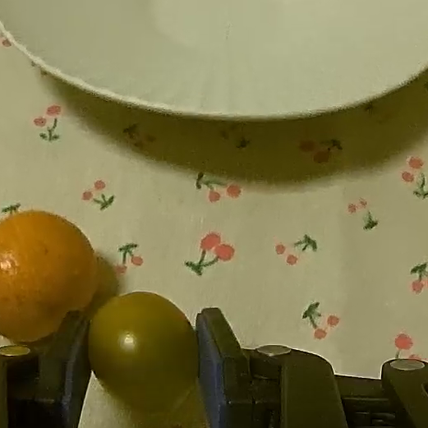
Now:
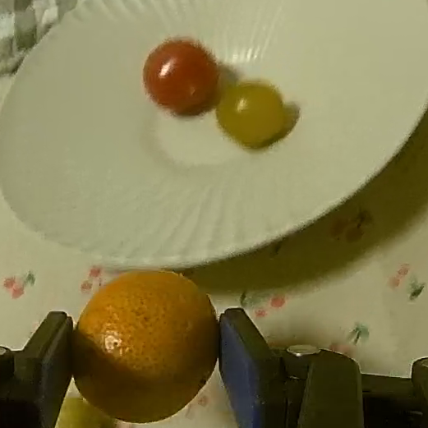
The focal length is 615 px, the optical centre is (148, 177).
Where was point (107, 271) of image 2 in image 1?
[65, 111]
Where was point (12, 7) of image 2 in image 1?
out of view
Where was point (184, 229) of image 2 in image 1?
[169, 89]
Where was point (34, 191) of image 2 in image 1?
[23, 11]
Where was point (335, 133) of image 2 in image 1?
[331, 61]
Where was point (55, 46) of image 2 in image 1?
out of view
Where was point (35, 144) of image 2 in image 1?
out of view
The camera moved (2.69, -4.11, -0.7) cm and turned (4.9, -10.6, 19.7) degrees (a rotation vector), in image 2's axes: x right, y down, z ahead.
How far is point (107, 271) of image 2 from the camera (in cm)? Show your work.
Same point in image 1: (65, 111)
Lens distortion: small
Without the rotation = (65, 111) rotated by (-4.9, 10.6, -19.7) degrees = (169, 175)
Disparity in y = 175 - 271 = -96 px
Pixels from centre = 175 - 177 = -2 px
Depth = (focal length * move down - pixels from centre * move ahead) / disparity = (615 * (-4.11) - (-2) * (-0.7)) / (-96) = (-2527.65 - 1.4) / (-96) = -2529.05 / (-96) = 26.3 cm
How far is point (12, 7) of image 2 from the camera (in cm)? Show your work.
Same point in image 1: out of view, so can't triangulate
Estimated depth: about 38.3 cm
